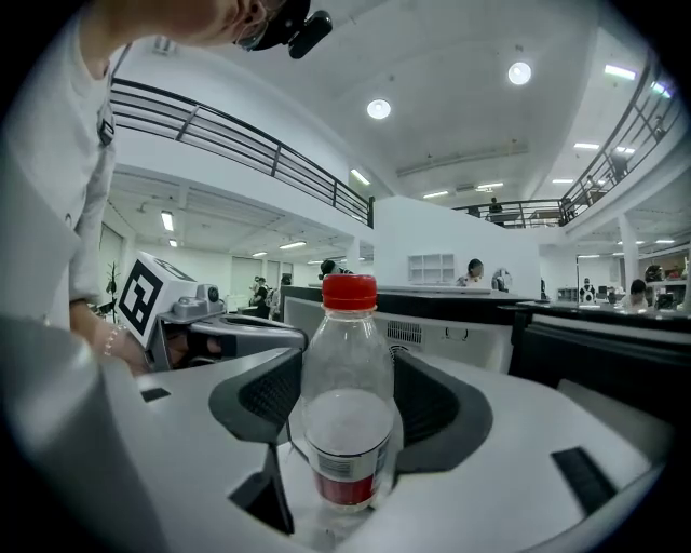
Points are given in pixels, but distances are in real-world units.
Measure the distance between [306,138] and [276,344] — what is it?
4.39 metres

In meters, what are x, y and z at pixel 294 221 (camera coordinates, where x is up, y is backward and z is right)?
(1.027, -3.267, -1.079)

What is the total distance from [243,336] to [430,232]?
164.44 inches

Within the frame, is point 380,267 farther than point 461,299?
Yes

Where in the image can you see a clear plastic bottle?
[348,336]

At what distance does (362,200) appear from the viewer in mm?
4642

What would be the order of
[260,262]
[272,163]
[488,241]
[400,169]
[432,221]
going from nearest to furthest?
1. [272,163]
2. [488,241]
3. [432,221]
4. [400,169]
5. [260,262]

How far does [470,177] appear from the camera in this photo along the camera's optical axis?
5.55 meters

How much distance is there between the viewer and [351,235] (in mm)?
3842

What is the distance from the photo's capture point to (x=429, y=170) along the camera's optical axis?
575.7 cm

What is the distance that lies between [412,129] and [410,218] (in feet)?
10.40

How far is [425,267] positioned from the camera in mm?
3584

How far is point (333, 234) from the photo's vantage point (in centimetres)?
474.7

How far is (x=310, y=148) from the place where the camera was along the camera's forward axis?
3239 millimetres

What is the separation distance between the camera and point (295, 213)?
102.20 inches

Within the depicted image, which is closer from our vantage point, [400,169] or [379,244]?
[379,244]

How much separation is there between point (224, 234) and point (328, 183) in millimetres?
3441

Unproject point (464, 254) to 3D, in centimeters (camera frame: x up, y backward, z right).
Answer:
(36.5, -311.7, 259.2)
